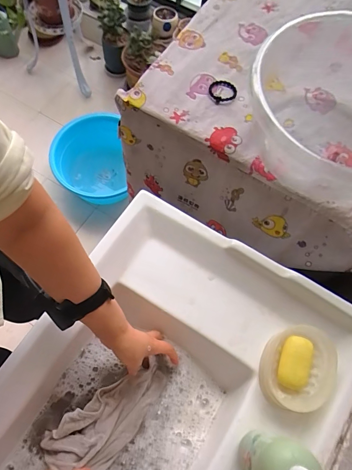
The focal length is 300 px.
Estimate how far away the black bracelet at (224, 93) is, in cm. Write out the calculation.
Edge pixels: (208, 92), (237, 92)
Actual size ≈ 5.5 cm
Size in pixels = 237 - 208 = 29 px
Depth = focal length · actual size / size in pixels = 300 · 5.5 / 29 = 56.9 cm
